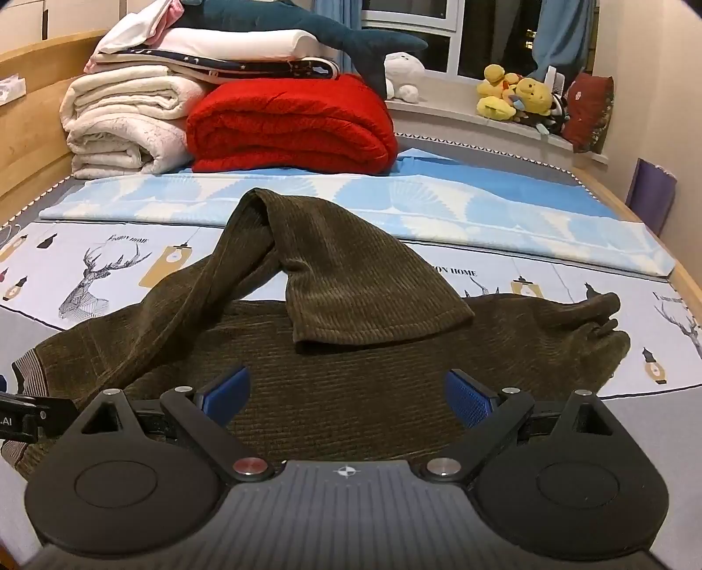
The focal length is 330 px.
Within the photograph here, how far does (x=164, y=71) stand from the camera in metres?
0.706

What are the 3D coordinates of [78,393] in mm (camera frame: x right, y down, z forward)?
(-305, 114, 263)

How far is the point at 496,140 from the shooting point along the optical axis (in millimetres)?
1157

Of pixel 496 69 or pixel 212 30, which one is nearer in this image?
pixel 212 30

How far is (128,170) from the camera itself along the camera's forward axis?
826mm

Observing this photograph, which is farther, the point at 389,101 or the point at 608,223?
the point at 389,101

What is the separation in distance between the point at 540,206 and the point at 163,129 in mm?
1125

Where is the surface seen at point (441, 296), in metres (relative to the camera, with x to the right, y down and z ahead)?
(0.132, 0.004, 0.455)

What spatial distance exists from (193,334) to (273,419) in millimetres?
156

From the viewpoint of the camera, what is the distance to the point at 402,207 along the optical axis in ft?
2.300

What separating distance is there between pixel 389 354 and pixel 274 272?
0.767ft

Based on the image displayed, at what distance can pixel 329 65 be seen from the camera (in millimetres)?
757

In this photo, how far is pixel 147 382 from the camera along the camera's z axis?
11.16 inches

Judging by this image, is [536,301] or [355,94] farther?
[355,94]

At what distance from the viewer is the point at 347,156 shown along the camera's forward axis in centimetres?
79.8

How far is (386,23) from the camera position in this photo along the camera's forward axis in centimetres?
155.9

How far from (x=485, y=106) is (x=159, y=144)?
119.7 cm

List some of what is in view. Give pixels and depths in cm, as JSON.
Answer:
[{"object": "folded-over leg hem", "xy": [377, 329], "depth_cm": 41.2}, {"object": "red blanket", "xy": [294, 127], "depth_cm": 74.5}]
